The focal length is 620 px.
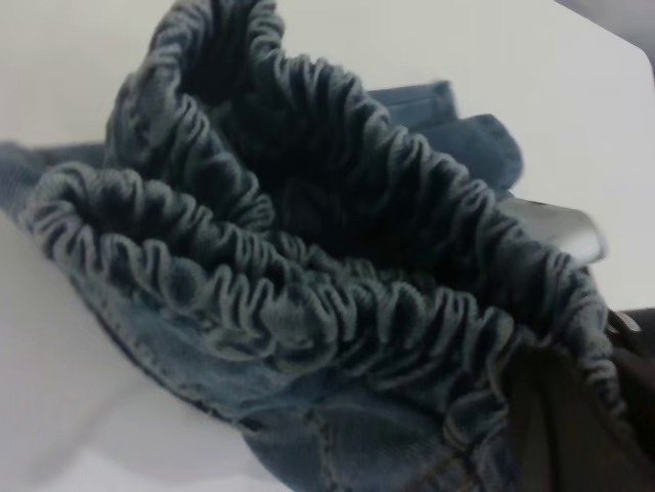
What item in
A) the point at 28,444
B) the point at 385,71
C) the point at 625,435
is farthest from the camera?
the point at 385,71

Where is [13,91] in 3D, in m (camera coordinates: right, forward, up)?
(-0.126, 0.250, 0.064)

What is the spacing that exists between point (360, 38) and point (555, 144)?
0.189 meters

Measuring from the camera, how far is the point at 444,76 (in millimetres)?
417

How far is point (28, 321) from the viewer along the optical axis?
246mm

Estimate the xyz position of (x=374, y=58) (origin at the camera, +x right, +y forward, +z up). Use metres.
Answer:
(0.024, 0.382, 0.118)

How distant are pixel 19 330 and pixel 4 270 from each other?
0.024 m

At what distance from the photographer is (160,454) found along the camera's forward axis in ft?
0.892

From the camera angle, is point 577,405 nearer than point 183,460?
Yes

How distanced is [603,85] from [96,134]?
1.415 feet

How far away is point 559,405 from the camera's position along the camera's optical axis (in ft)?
0.340

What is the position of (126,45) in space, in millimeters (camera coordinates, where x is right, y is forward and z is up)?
(-92, 280, 92)

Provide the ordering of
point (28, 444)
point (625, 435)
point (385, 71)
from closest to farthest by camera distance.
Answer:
1. point (625, 435)
2. point (28, 444)
3. point (385, 71)

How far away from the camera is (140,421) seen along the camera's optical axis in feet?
0.879

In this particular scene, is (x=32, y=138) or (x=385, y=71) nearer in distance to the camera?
(x=32, y=138)

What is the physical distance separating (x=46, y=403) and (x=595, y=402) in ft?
0.710

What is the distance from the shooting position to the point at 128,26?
0.281 metres

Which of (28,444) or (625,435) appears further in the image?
(28,444)

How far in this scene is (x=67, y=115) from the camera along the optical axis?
26.1cm

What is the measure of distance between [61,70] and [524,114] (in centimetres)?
32.5

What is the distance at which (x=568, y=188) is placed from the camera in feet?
1.574

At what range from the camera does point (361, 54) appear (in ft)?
1.234
